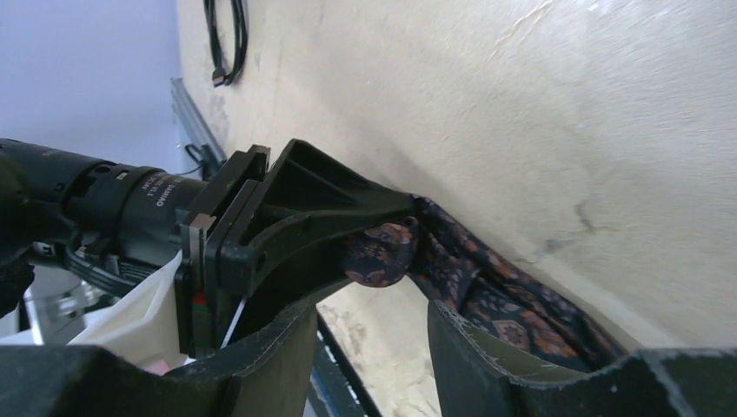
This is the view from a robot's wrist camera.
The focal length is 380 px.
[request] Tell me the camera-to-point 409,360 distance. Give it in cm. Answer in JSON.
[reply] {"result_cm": 27}
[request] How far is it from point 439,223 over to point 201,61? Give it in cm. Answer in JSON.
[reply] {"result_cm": 51}
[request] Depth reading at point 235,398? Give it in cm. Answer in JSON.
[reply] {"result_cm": 6}
